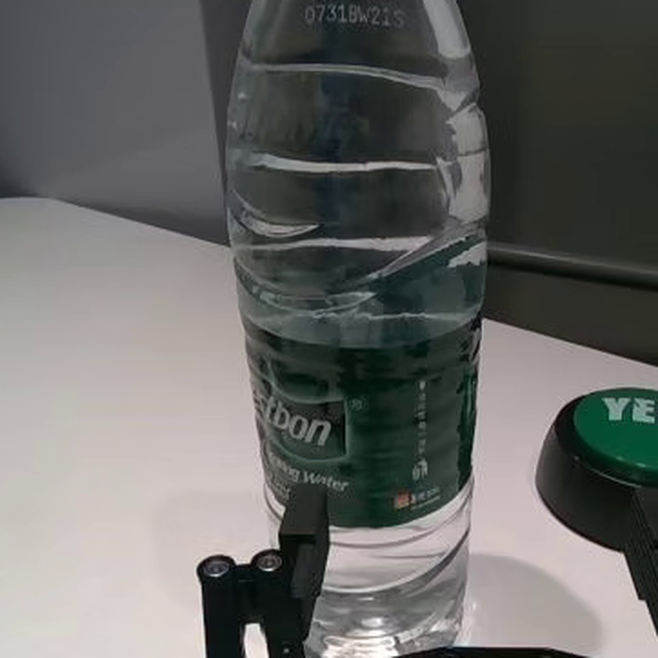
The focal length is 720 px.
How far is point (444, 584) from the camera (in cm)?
21.7
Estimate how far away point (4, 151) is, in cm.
68.1
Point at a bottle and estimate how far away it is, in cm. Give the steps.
Pixel: (328, 342)
Endpoints: (242, 320), (478, 320)
Size in the image = 478 - 242 = 236 px
Real size ≈ 5.5 cm
Depth = focal length · real size / size in the image = 720 · 5.5 / 236 = 16.8 cm
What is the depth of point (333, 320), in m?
0.153
